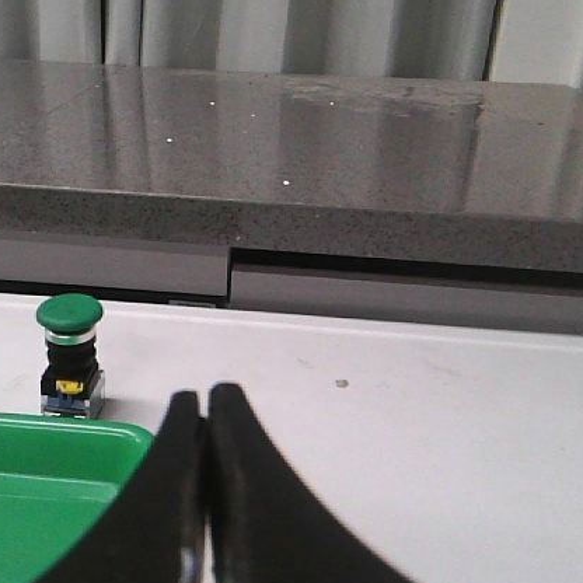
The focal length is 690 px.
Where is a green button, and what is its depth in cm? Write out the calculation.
Position in the image: (69, 313)
Edges: (37, 313), (101, 313)
Span in pixels = 101 - 37 = 64 px
Actual span ≈ 3.6 cm
Depth = focal length · actual span / span in pixels = 690 · 3.6 / 64 = 38.8 cm
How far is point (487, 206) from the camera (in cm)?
51.8
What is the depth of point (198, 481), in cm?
8.4
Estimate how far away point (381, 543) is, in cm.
34.8
